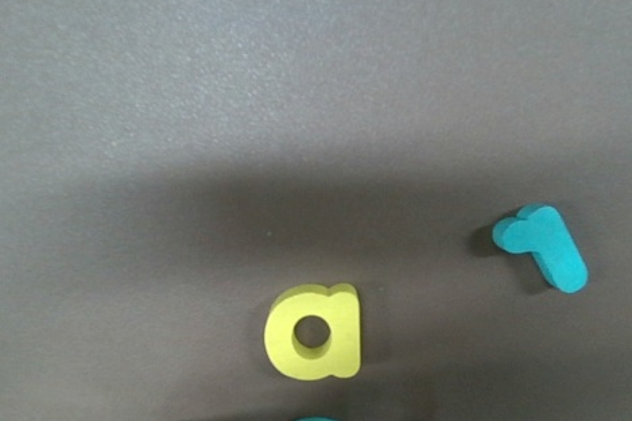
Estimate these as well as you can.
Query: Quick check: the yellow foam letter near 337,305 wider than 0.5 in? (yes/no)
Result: Yes.
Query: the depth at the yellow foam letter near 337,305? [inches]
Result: 5.5
